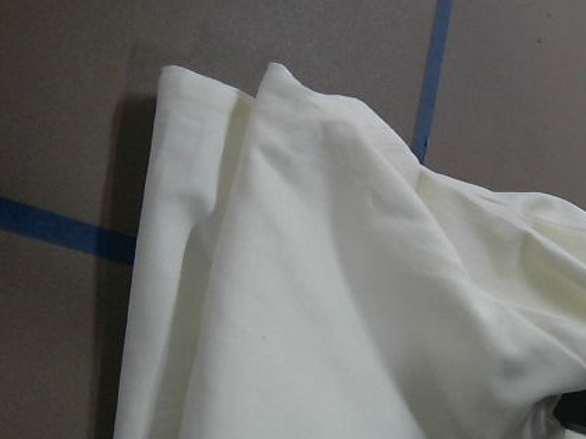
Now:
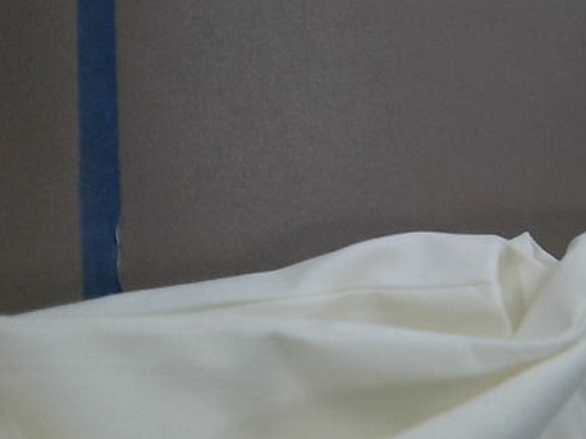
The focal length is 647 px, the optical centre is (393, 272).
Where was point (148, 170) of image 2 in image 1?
[442, 115]
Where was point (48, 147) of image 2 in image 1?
[407, 85]
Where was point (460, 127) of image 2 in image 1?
[573, 150]
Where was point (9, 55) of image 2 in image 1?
[401, 28]
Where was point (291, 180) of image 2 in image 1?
[497, 147]
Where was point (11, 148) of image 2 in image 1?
[394, 79]
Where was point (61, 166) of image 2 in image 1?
[411, 98]
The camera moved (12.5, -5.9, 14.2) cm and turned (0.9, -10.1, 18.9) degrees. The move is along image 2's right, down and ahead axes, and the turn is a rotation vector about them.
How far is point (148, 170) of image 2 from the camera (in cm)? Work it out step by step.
Same point in image 1: (442, 115)
Lens distortion: small
Corrected for the turn = (442, 115) rotated by (-0.9, 10.1, -18.9) degrees = (503, 96)
Parallax in x = 503 − 148 = 355 px
Pixels from centre = 503 − 393 = 110 px
Depth = (focal length × move right − pixels from centre × move ahead) / parallax = (647 × 12.5 − 110 × 14.2) / 355 = (8087.5 − 1562) / 355 = 6525.5 / 355 = 18.4 cm
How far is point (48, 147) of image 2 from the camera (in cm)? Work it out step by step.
Same point in image 1: (407, 85)
Lens distortion: small
Corrected for the turn = (407, 85) rotated by (-0.9, 10.1, -18.9) degrees = (460, 81)
Parallax in x = 460 − 48 = 412 px
Pixels from centre = 460 − 393 = 67 px
Depth = (focal length × move right − pixels from centre × move ahead) / parallax = (647 × 12.5 − 67 × 14.2) / 412 = (8087.5 − 951.4) / 412 = 7136.1 / 412 = 17.3 cm
